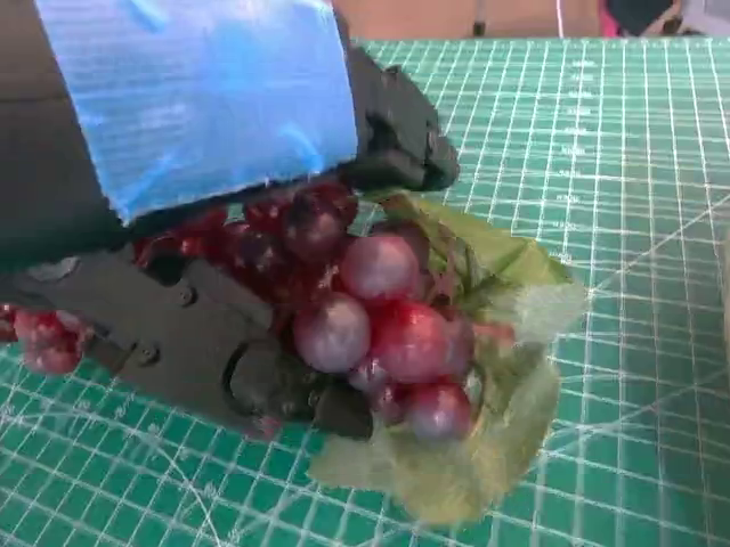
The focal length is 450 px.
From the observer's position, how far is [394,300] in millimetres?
98

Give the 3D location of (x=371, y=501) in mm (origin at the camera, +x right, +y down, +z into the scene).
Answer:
(2, 62, 123)

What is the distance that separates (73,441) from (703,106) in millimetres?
297

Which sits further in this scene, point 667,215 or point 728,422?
point 667,215

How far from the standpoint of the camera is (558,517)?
114mm

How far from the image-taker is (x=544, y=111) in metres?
0.23

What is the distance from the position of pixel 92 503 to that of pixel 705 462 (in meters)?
0.17

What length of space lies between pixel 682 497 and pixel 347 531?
0.09m

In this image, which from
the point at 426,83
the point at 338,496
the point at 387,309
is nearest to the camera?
the point at 387,309

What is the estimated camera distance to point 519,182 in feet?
0.64

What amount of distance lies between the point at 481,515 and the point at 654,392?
6.3 cm

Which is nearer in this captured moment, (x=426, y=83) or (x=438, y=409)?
(x=438, y=409)

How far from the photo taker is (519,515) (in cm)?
11.5

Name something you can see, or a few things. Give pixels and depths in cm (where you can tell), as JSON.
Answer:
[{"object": "blue tape", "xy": [207, 103]}, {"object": "grapes", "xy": [376, 331], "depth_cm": 9.8}]

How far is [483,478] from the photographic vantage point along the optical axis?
113 mm

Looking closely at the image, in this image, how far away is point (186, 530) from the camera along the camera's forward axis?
0.12m

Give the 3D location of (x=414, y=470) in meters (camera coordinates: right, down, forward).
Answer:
(0.013, 0.050, 0.115)

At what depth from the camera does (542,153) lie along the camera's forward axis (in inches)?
8.11
